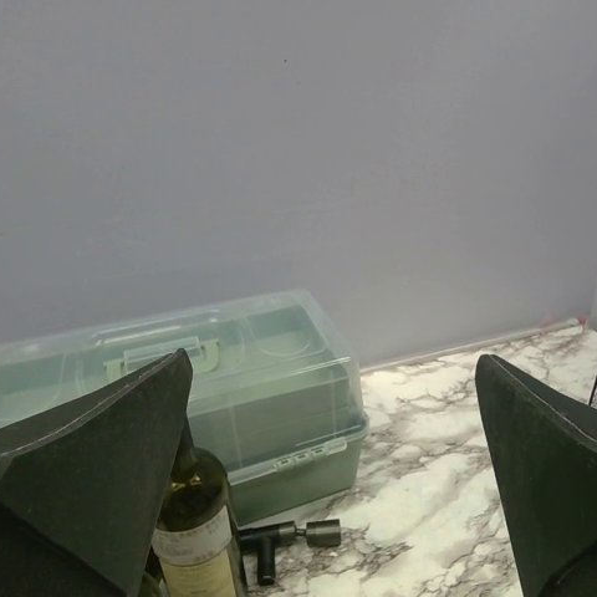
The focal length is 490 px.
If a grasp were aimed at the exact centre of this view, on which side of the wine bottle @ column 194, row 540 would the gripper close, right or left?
right
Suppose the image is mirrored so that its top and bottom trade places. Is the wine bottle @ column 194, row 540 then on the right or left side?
left
